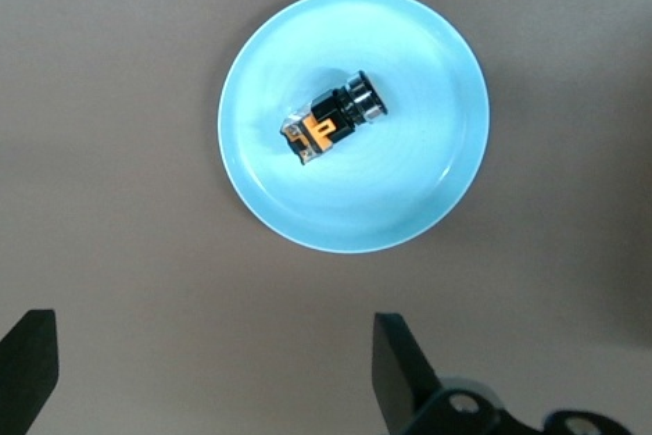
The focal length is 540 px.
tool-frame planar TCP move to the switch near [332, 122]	6 cm right, then 6 cm up
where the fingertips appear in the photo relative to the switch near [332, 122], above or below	below
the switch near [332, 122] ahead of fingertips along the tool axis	19 cm
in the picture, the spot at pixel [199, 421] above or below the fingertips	below
